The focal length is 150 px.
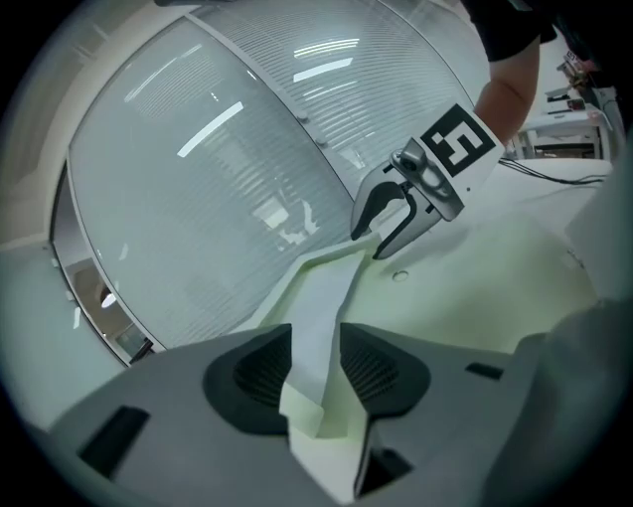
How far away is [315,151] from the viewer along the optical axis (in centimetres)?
39.1

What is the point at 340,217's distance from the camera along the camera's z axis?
1.545 feet

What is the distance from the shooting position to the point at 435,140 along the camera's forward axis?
120mm

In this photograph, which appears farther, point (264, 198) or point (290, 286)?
point (264, 198)

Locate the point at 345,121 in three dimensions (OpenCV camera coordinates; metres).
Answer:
(0.091, -0.413, 0.374)

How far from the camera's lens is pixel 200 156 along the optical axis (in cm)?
32.3

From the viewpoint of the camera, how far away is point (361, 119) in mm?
379

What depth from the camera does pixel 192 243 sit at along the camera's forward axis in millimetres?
393

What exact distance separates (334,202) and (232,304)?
50.3 cm

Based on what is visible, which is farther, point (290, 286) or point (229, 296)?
point (229, 296)

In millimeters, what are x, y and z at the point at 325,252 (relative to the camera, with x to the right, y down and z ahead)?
(22, -4, 366)

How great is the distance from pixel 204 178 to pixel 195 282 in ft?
1.135

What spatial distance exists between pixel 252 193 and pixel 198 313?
496 millimetres

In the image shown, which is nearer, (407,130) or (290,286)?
(290,286)

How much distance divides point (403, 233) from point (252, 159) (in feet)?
1.389

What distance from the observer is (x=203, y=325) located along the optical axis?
1.595 feet

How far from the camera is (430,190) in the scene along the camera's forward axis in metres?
0.150

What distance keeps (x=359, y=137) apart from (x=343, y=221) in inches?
11.04

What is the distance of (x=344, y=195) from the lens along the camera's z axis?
1.471 ft

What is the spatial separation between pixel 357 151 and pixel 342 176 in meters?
0.101

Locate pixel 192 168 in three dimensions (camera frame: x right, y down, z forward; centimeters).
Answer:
(-36.6, -25.1, 32.8)
